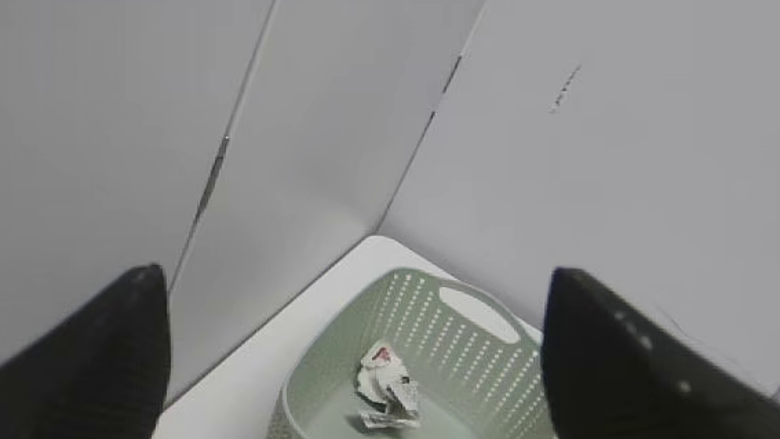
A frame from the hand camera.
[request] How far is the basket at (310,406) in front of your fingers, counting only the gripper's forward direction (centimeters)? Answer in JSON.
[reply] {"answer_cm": 27.4}
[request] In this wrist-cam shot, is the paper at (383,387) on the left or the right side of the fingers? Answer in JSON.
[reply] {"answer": "right"}
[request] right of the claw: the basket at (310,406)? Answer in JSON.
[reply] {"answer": false}
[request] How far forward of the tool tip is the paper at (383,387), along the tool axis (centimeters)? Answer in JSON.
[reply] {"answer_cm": 30.7}
